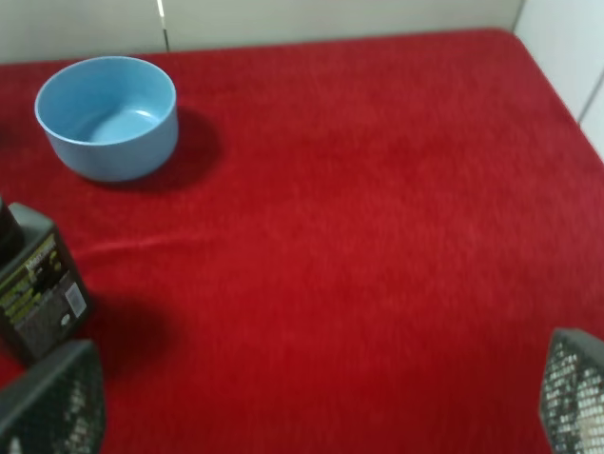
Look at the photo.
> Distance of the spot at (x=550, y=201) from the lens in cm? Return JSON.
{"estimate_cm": 50.7}
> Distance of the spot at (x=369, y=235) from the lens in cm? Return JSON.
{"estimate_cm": 47.4}
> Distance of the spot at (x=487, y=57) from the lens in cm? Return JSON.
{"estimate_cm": 63.6}
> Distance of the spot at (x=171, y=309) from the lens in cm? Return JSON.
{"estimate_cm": 42.3}
